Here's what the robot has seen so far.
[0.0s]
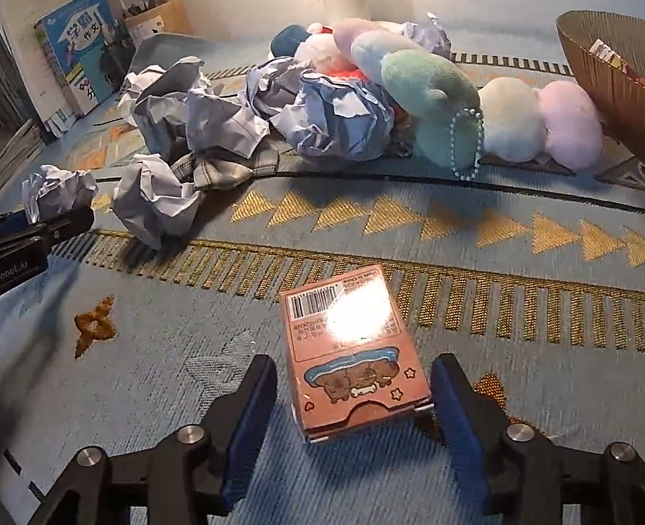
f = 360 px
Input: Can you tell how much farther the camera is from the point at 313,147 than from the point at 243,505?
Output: About 7.3 centimeters.
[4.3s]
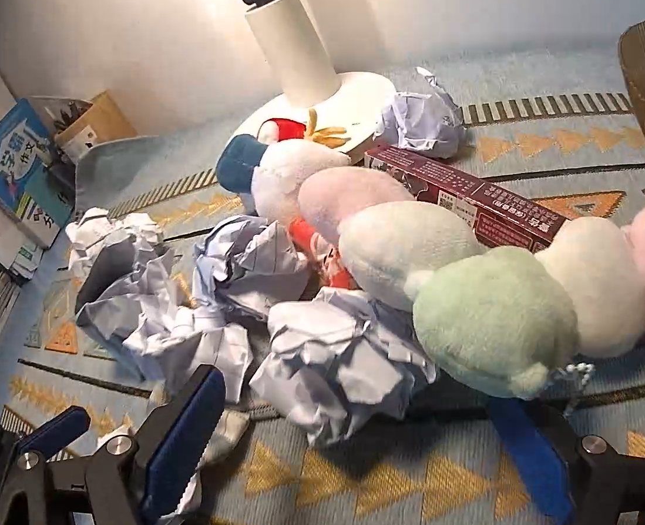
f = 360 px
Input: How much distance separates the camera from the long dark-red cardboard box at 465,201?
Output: About 16.4 centimeters.
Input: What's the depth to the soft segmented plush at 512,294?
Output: About 7.6 centimeters.
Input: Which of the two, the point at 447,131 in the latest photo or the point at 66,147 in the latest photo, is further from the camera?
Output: The point at 66,147 in the latest photo.
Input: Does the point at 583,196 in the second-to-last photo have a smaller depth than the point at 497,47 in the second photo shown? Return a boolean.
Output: True
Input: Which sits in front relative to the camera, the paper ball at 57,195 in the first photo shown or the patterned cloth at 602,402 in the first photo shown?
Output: The patterned cloth.
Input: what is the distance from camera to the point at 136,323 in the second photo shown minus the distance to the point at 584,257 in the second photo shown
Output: About 8.6 centimeters.
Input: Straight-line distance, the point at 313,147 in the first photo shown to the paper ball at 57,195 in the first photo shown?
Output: About 17.6 centimeters.
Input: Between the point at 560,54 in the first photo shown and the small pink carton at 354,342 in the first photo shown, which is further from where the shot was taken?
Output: The point at 560,54 in the first photo shown.
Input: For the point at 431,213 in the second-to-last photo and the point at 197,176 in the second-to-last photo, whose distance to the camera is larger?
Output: The point at 197,176 in the second-to-last photo.
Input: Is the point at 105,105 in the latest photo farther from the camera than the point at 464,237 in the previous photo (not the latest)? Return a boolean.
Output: True
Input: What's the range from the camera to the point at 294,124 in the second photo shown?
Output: About 23.0 centimeters.
